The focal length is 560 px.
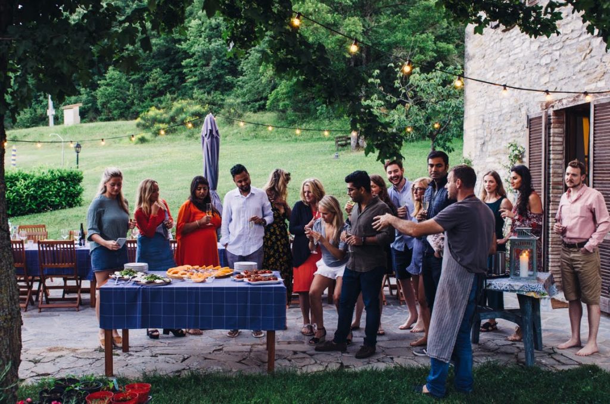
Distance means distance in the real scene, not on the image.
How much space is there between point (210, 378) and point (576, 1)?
4115 millimetres

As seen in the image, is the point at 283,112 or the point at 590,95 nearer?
the point at 590,95

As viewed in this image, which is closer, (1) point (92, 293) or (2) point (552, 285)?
(2) point (552, 285)

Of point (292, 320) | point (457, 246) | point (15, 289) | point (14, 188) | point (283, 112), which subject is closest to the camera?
point (15, 289)

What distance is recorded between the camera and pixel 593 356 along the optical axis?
530 centimetres

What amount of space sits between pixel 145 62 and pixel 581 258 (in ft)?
91.1

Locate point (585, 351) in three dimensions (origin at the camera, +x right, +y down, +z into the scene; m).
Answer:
(2.68, 1.43, 5.32)

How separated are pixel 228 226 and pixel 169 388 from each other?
2306 millimetres

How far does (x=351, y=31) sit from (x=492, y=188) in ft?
59.0

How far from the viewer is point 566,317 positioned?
6.93 metres

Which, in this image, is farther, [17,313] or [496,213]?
[496,213]

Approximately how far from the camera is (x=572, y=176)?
17.8 ft

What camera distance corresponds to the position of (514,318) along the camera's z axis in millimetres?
5145

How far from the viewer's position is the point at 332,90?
3.65m

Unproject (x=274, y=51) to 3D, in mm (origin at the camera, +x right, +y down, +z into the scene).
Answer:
(-222, -1090, 4039)

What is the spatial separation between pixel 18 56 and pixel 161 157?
75.0 ft

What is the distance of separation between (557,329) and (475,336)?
1.28m

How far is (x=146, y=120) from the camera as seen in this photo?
93.1 feet

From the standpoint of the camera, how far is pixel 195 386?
444 cm

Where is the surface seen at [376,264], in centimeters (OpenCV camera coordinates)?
(67, 59, 520)

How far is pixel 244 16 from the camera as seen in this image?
4.55 meters

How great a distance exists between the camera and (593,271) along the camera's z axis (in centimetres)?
535

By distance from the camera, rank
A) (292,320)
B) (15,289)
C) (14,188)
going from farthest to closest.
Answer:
(14,188) > (292,320) > (15,289)
